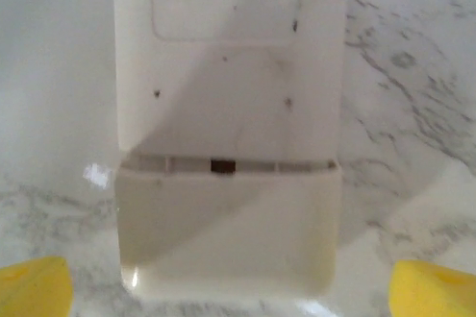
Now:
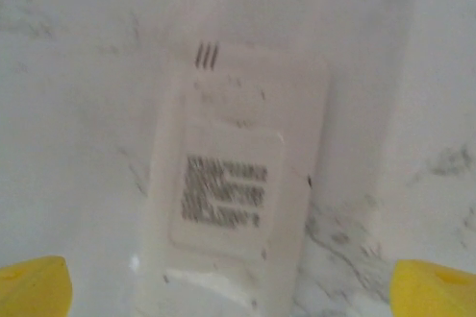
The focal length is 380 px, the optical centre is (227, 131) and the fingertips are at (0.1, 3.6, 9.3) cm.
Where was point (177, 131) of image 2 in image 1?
out of view
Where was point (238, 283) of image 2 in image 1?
[262, 78]
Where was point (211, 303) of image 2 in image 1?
[225, 114]
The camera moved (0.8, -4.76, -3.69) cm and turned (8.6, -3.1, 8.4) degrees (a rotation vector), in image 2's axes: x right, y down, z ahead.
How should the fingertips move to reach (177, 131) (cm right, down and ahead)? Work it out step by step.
In image 1: out of view, so can't triangulate
Estimated depth ≈ 12.8 cm
Right of the camera = (x - centre x) · depth / focal length = (177 - 227) · 12.8 / 380 = -1.7 cm
Down from the camera = (y - centre y) · depth / focal length = (131 - 131) · 12.8 / 380 = 0.0 cm
Offset = (right, down, depth) - fingertips = (-1.7, 0.0, 12.8) - (0.1, 3.6, 9.3) = (-1.8, -3.6, 3.5) cm
If I closed now, would that point be between the fingertips? no
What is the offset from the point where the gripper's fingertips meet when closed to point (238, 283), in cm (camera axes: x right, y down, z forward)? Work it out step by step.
In image 1: (262, 78)
Lens distortion: small
Without the rotation = (262, 78) rotated by (-8.6, 3.1, -8.4) degrees = (278, 129)
Parallax in y = 129 - 283 = -154 px
Pixels from centre = 129 - 131 = -2 px
Depth = (focal length · move down - pixels from centre · move ahead) / parallax = (380 · (-4.76) - (-2) · (-3.69)) / (-154) = (-1808.8 - 7.38) / (-154) = -1816.18 / (-154) = 11.8 cm
Right of the camera = (x - centre x) · depth / focal length = (238 - 227) · 11.8 / 380 = 0.3 cm
Down from the camera = (y - centre y) · depth / focal length = (283 - 131) · 11.8 / 380 = 4.7 cm
Offset = (right, down, depth) - fingertips = (0.3, 4.7, 11.8) - (0.1, 3.6, 9.3) = (0.2, 1.1, 2.5) cm
If I closed now, would that point be between the fingertips? no
